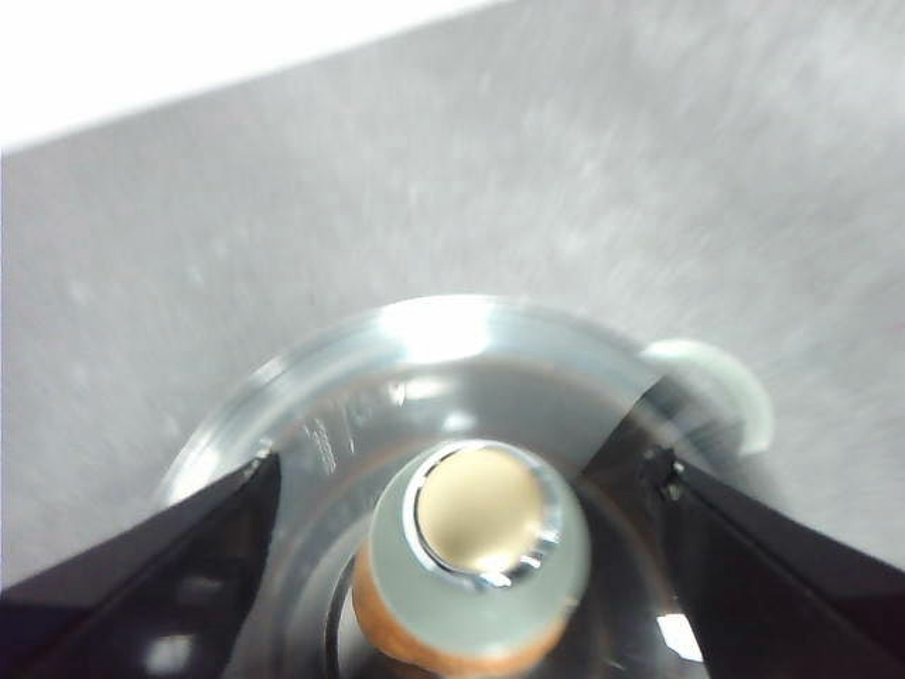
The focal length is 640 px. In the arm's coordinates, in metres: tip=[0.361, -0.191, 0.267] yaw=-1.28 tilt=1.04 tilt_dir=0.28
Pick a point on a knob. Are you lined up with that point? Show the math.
Knob: pixel (482, 517)
Spot straight below the gripper: (462, 581)
Gap right in the picture ≈ 0.007 m
Gap up in the picture ≈ 0.016 m
Picture right, in the arm's axes = (cos(yaw), sin(yaw)) = (cos(-1.28), sin(-1.28)) = (0.287, -0.958)
Picture up, in the arm's axes = (-sin(yaw), cos(yaw)) = (0.958, 0.287)
Move = gap right × picture right + gap up × picture up = 0.007 × (0.287, -0.958) + 0.016 × (0.958, 0.287) = (0.017, -0.002) m
New position = tip + move = (0.361, -0.191) + (0.017, -0.002) = (0.378, -0.193) m
Length of the move = √(0.017² + (-0.002)²) = 0.017 m
Lined up (within 0.02 m)? 0.017 < 0.02, so yes
